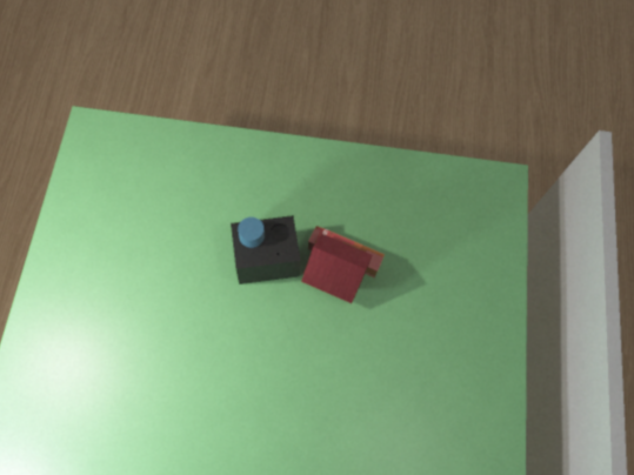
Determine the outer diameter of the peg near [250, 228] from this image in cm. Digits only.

3.8

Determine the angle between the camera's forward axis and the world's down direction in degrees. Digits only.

22

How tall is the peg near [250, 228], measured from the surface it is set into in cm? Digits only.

3.0

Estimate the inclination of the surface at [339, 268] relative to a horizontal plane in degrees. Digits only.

53

